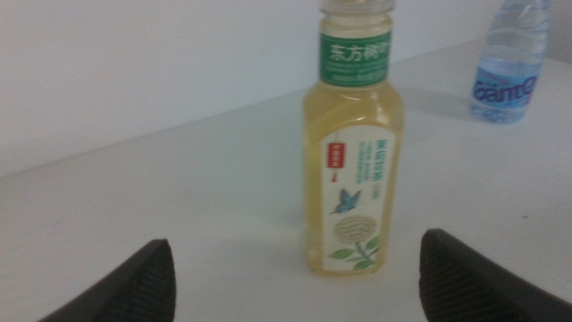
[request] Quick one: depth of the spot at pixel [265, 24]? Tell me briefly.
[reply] The spot at pixel [265, 24] has a depth from the camera of 51.3 centimetres.
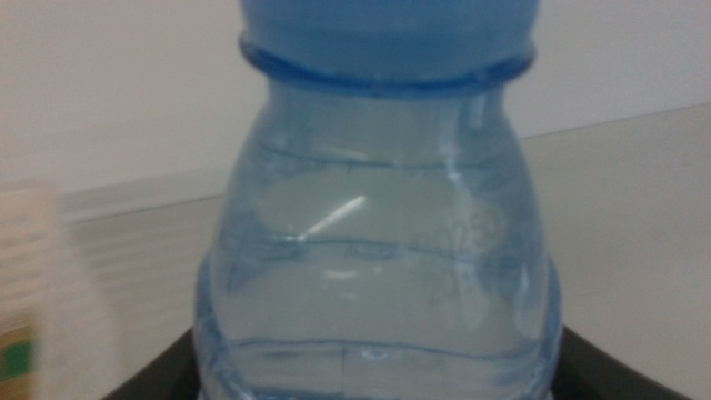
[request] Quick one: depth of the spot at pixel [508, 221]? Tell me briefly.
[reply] The spot at pixel [508, 221] has a depth from the camera of 44.6 centimetres.
